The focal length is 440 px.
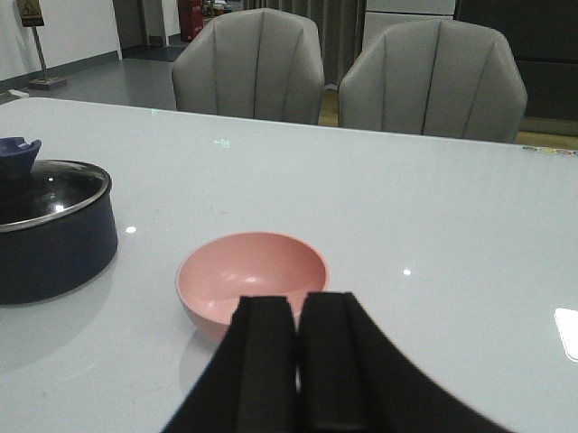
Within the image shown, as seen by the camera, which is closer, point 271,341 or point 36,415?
point 271,341

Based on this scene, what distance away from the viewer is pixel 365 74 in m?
1.18

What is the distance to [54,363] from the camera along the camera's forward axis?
1.238ft

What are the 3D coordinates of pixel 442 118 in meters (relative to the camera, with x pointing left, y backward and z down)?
(-0.407, -1.202, -0.239)

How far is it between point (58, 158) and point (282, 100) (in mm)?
702

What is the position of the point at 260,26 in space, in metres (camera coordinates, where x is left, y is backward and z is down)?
(0.095, -1.320, -0.536)

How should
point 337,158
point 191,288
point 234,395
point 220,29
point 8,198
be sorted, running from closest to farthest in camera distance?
point 234,395 → point 191,288 → point 8,198 → point 337,158 → point 220,29

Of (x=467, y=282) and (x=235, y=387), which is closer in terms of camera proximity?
(x=235, y=387)

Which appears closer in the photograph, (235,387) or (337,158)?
(235,387)

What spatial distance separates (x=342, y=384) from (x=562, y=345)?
39.5 cm

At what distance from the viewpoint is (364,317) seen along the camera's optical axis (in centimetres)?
10.4

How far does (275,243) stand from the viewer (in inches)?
18.00

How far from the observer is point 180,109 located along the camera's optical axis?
134.3 cm

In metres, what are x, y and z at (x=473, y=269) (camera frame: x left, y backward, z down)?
(-0.200, -0.491, 0.069)

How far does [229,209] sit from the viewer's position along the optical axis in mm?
610

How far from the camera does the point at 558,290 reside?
46.0 centimetres

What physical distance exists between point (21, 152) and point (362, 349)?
17.64 inches

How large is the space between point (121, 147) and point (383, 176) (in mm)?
476

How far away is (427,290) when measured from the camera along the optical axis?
0.46 meters

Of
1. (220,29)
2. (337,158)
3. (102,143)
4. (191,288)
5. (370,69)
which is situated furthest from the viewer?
(220,29)

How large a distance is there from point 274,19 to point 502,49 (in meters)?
0.63

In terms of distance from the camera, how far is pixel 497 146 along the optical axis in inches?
31.82

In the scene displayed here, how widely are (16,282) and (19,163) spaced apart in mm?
115
